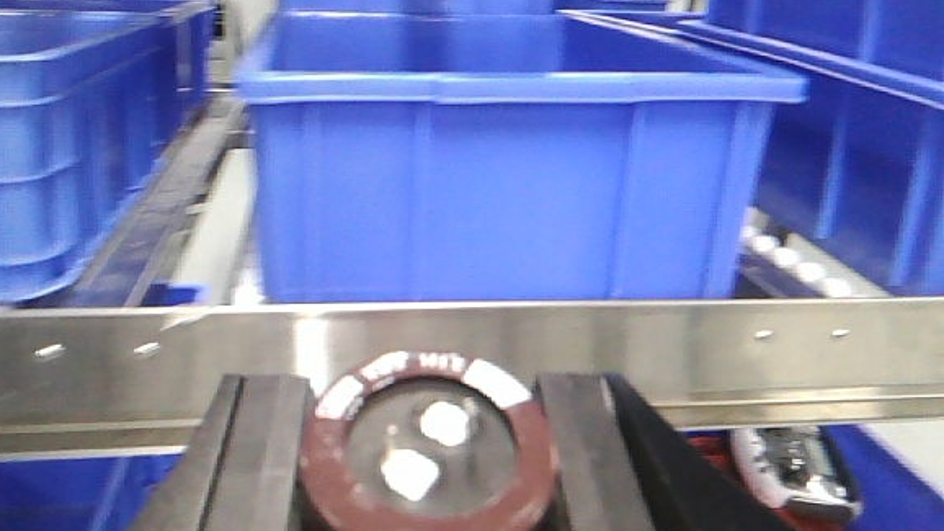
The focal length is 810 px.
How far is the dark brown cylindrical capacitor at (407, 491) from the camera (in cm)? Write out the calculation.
Actual span ≈ 2.6 cm
Endpoints: (306, 491), (552, 491)
Span in pixels = 552 - 306 = 246 px
Depth = focal length × actual span / span in pixels = 810 × 2.6 / 246 = 8.6 cm
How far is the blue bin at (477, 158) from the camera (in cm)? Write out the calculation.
Actual span ≈ 33.1 cm
Endpoints: (258, 158), (758, 158)
Span in pixels = 758 - 258 = 500 px
Depth = focal length × actual span / span in pixels = 810 × 33.1 / 500 = 53.6 cm
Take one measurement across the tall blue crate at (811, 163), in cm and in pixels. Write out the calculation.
Actual span ≈ 16.2 cm
Endpoints: (795, 231), (838, 57)
Span in pixels = √((838 - 795)² + (231 - 57)²) = 179 px
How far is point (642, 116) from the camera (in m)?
0.513
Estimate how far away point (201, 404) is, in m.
0.525
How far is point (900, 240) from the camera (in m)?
0.595
